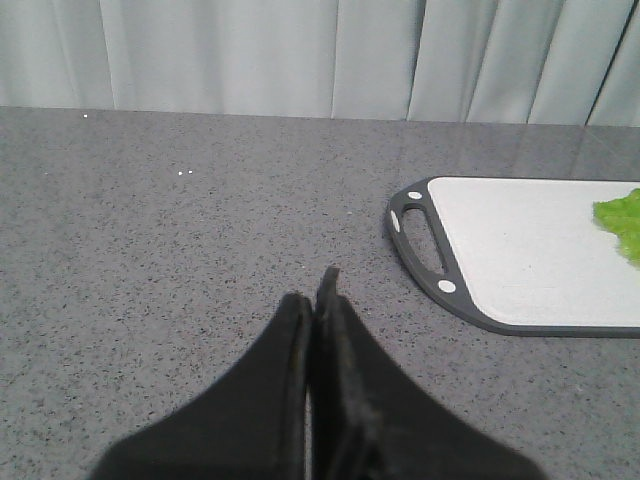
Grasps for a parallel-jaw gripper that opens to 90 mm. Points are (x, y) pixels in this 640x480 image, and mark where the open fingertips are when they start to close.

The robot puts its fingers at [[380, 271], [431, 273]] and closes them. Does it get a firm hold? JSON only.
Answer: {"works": false, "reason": "slips"}

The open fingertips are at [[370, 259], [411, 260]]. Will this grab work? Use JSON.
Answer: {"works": false, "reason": "finger_hits_object"}

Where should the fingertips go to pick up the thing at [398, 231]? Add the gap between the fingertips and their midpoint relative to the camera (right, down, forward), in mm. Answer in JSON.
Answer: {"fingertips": [[374, 232], [413, 233]], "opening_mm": 38, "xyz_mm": [71, 15, 477]}

